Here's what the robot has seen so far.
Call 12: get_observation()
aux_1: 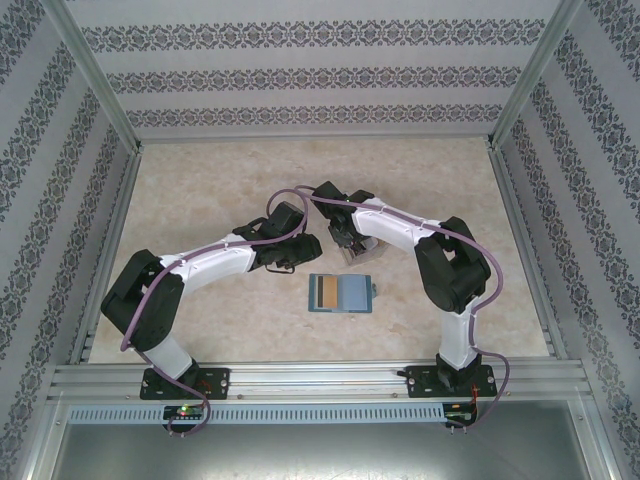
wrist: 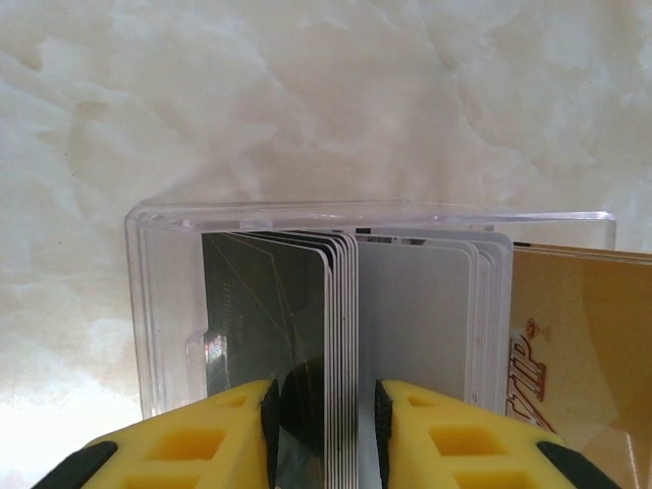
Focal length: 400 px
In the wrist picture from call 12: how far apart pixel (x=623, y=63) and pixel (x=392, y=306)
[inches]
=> 6.8
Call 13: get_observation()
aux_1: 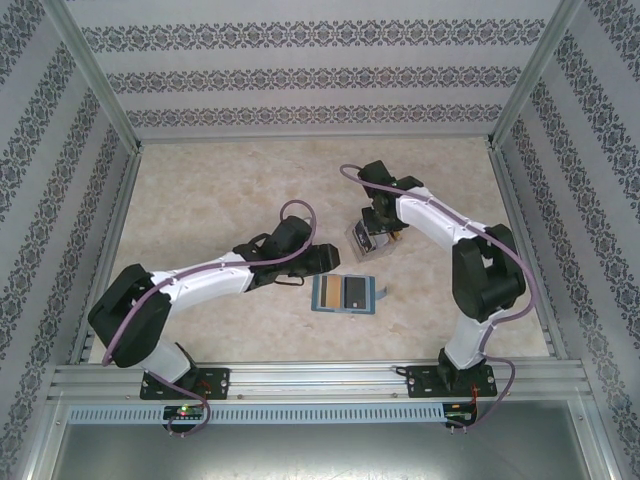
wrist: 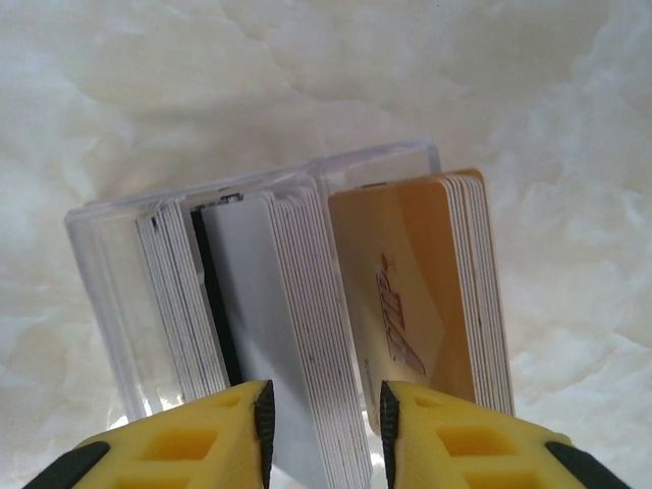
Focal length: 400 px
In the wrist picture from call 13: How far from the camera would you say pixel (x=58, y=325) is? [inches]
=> 6.1
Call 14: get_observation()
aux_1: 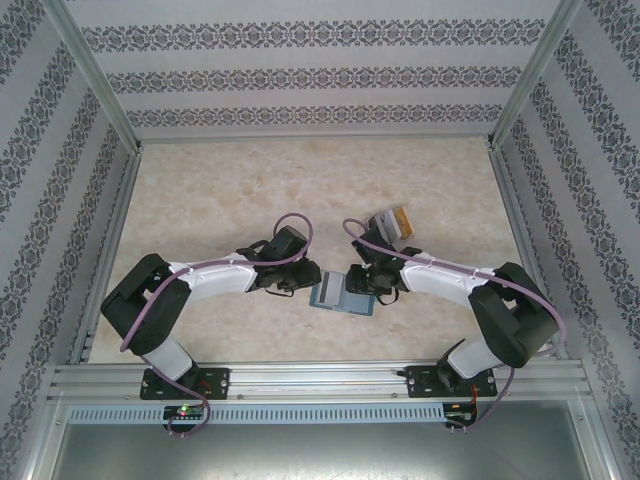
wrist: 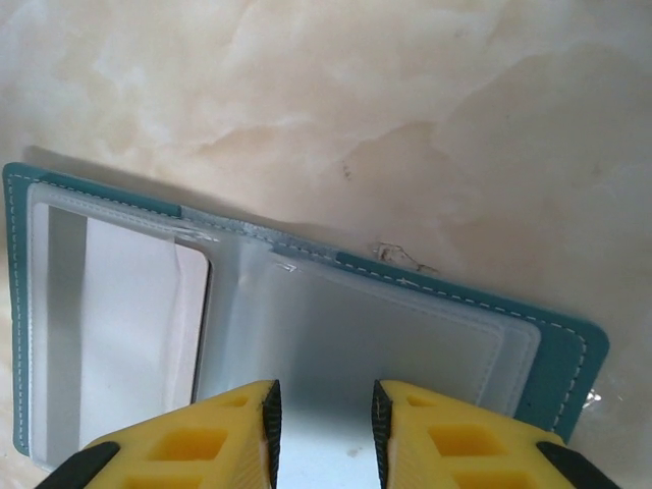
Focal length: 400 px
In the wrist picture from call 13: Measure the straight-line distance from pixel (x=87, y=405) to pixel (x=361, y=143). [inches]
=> 6.1
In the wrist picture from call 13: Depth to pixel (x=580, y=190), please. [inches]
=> 6.9
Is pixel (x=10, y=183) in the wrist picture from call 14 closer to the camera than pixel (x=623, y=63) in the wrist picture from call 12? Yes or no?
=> Yes.
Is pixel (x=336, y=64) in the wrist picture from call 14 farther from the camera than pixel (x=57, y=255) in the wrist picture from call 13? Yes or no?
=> No.
